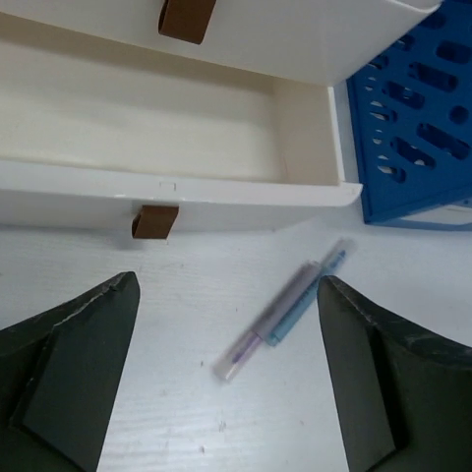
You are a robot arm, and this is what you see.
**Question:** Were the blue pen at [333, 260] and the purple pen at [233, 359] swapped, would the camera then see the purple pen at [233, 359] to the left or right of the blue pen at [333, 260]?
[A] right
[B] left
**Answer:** A

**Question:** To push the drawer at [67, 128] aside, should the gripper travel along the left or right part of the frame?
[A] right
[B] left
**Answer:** B

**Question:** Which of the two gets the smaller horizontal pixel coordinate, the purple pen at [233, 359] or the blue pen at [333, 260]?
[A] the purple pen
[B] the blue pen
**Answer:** A

